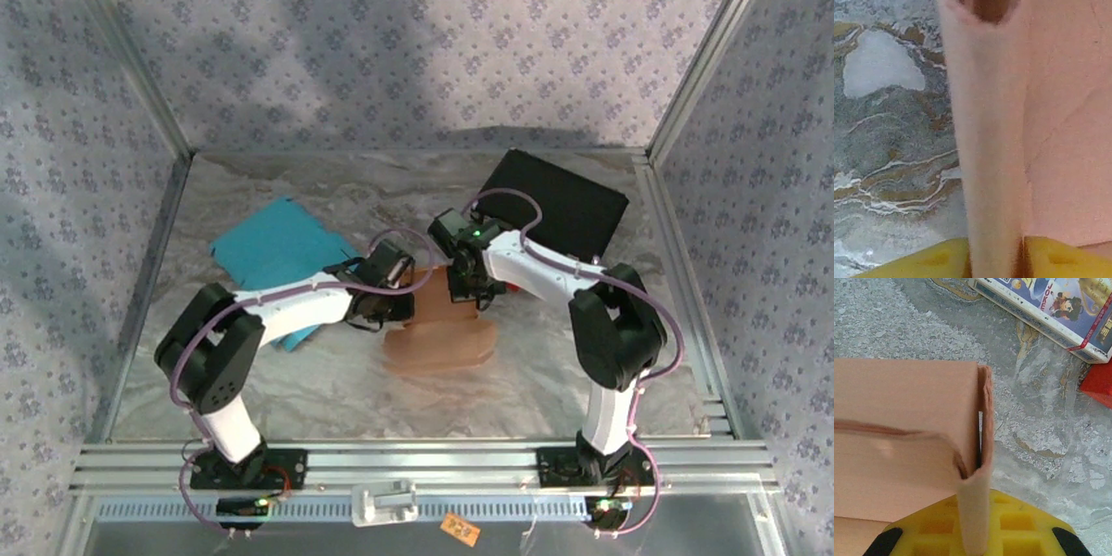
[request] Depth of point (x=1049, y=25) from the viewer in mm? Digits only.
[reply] 101
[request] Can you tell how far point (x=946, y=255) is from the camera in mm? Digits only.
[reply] 83
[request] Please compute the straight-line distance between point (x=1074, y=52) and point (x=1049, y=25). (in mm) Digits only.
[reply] 9
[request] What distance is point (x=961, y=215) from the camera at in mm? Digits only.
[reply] 128
